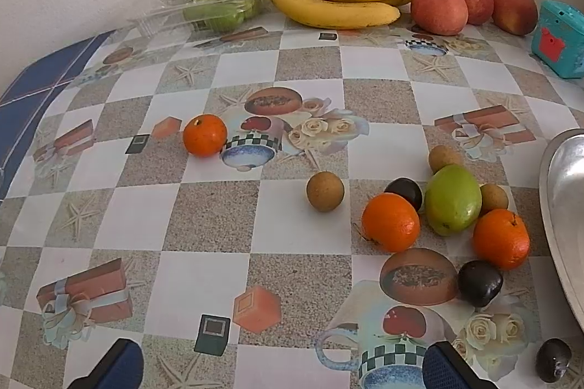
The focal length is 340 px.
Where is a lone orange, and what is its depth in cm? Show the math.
Position in the image: (204, 135)
Edges: (182, 135), (227, 135)
Span in the image = 227 - 182 = 45 px
Actual span ~ 3.6 cm
Depth = focal length * actual span / span in the image = 340 * 3.6 / 45 = 27.2 cm
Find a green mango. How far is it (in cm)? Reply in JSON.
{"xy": [452, 198], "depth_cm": 18.9}
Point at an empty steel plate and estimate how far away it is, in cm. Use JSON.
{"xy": [565, 162], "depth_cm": 20.6}
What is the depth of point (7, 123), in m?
0.39
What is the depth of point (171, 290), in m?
0.22
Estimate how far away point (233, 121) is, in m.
0.29
